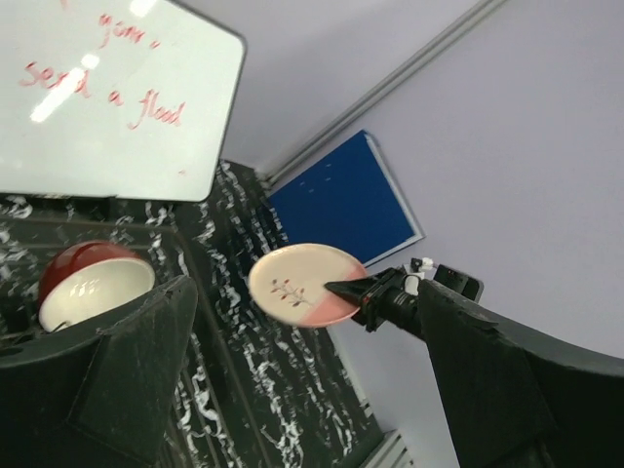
To grasp the bowl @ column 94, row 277, the jaws have to slide left.
The approach depth from the fingertips to the bowl is about 5.3 inches.
